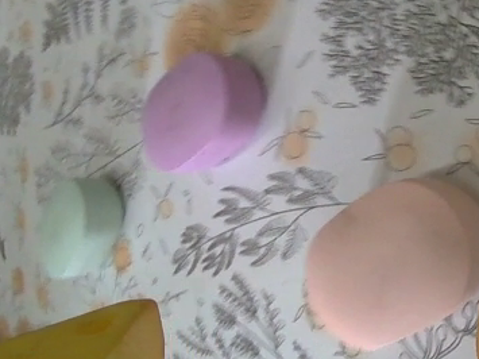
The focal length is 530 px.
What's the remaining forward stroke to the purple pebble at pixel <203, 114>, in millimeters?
116 millimeters.

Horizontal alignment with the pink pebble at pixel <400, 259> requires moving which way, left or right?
Right.

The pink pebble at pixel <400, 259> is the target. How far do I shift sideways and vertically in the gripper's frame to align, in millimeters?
Right: 23 millimeters, down: 23 millimeters.

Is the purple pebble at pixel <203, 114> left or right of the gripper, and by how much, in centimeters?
Left: 4.3 centimeters.

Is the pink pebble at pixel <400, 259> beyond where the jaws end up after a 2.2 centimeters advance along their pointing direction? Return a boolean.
True

